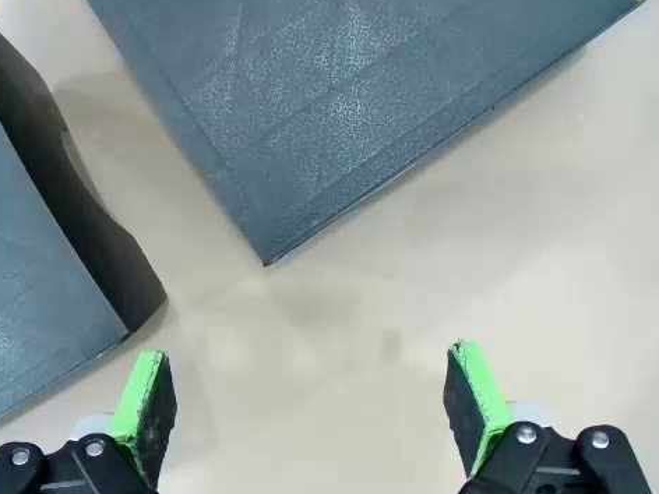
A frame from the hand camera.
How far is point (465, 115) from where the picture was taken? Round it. The distance from the camera to point (465, 115) is 19 cm.
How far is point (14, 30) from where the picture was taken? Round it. The distance from the camera to point (14, 30) is 28 cm.
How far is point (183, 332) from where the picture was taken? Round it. The distance from the camera to point (183, 332) is 25 cm.
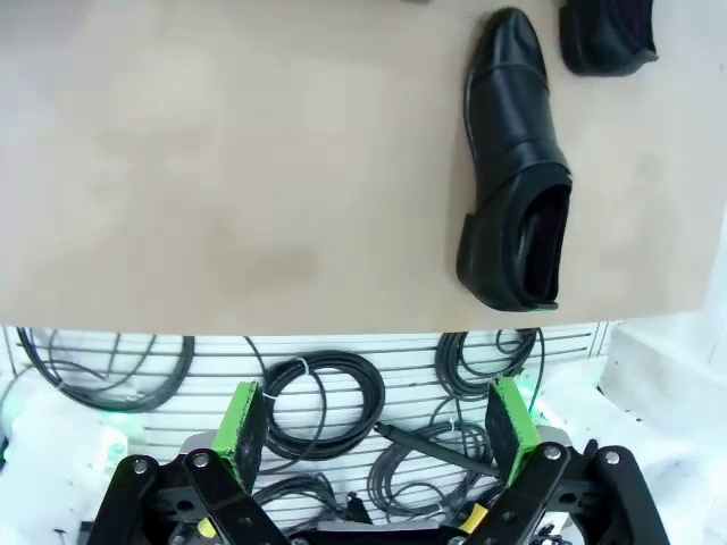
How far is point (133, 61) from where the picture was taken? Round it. The distance from the camera to point (133, 61) is 25 cm.
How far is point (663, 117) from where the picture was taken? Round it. The distance from the camera to point (663, 117) is 43 cm.
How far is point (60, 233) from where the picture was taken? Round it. The distance from the camera to point (60, 233) is 27 cm.
